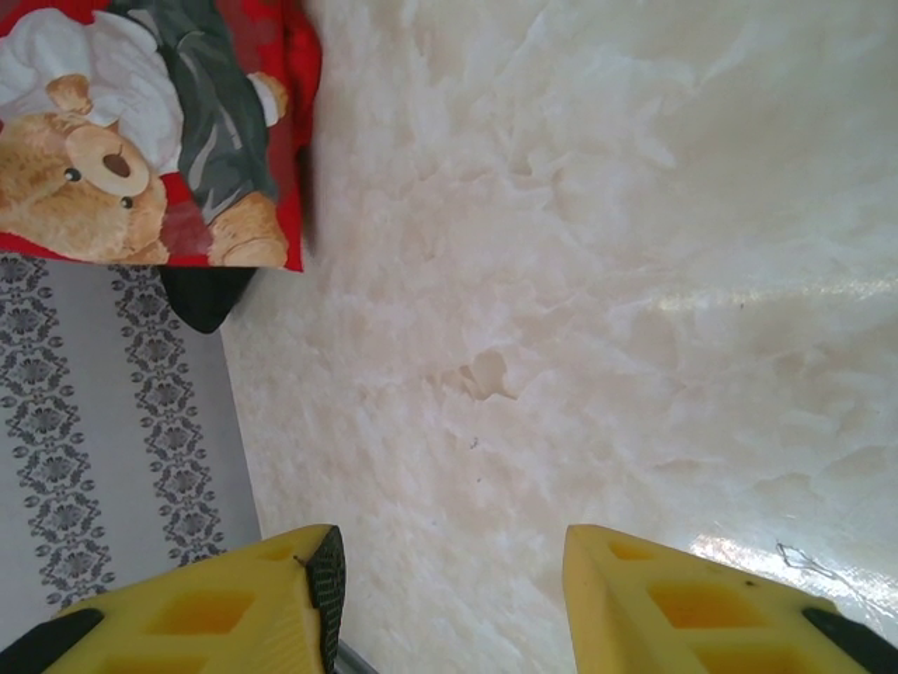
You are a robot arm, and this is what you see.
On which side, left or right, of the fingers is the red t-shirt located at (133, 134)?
Left

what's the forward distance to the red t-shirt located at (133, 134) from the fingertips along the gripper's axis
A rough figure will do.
31 cm

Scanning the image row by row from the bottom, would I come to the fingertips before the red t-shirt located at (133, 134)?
Yes

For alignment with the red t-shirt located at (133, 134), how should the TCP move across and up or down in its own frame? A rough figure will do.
Left: 20 cm and up: 4 cm

